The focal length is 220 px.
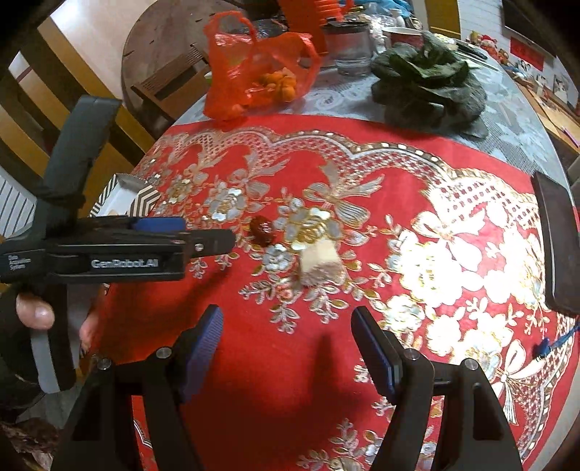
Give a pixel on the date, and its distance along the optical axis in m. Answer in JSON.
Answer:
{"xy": [262, 230], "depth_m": 0.193}

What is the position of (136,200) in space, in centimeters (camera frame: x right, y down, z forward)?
(-22.0, -7.2, 26.9)

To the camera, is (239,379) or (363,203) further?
(363,203)

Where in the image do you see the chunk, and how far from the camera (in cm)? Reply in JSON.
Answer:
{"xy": [321, 262], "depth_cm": 15.0}

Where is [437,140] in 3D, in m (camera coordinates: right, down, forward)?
(0.175, -0.127, 0.190)

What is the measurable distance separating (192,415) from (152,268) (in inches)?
6.15

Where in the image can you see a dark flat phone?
(554, 236)

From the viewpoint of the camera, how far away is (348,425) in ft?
0.383

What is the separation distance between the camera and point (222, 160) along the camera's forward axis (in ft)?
0.938

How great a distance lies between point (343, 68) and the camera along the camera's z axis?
29.5cm

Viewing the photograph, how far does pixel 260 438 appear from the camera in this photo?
129 mm

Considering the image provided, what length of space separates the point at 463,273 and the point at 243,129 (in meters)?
0.339

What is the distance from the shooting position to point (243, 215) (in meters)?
0.226

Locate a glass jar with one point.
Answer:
[349,47]

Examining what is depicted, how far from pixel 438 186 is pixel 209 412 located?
0.962 feet

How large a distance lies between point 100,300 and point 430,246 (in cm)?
44.3

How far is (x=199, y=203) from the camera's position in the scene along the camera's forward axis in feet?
0.854

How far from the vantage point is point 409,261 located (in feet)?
0.503

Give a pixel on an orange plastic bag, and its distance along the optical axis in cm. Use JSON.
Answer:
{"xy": [257, 69], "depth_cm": 33.0}

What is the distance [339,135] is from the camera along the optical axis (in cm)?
23.5

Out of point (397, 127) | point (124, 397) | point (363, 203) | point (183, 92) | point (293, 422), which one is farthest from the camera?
point (183, 92)

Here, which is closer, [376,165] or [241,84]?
[376,165]
